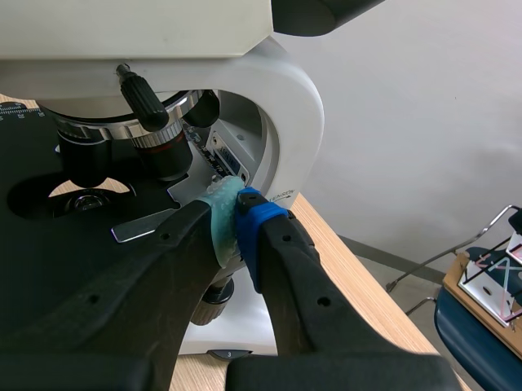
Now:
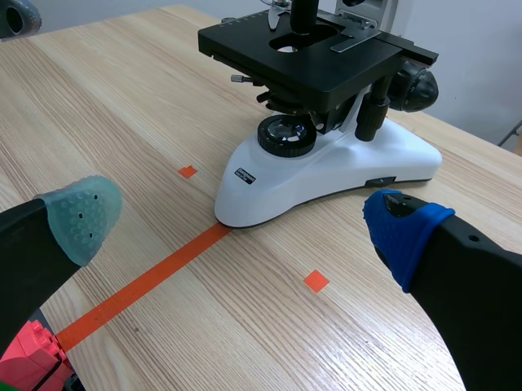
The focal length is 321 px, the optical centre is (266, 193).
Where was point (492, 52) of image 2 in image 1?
[454, 167]
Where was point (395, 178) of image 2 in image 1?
[250, 352]
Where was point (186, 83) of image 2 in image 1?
hidden
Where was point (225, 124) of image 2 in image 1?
hidden
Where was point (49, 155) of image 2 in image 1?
out of view
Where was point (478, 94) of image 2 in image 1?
[432, 201]
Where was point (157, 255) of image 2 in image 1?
out of view
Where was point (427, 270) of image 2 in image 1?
on the gripper
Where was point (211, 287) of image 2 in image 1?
out of view
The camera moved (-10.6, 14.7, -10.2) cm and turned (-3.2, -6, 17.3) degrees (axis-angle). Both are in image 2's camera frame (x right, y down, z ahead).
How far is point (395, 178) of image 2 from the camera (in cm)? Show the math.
Match in image 1: (250, 352)
Lens distortion: small
Corrected for the turn = (250, 352) rotated by (3.2, 6, -17.3) degrees = (328, 324)
Shift in y = 324 - 178 = 146 px
Pixels from centre = 324 - 193 = 131 px
Depth = (focal length * move down - pixels from centre * move ahead) / shift = (321 * 14.7 - 131 * (-10.2)) / 146 = (4718.7 - (-1336.2)) / 146 = 6054.9 / 146 = 41.5 cm
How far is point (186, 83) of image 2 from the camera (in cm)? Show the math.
Match in image 1: hidden, so can't triangulate
Depth: about 56.9 cm
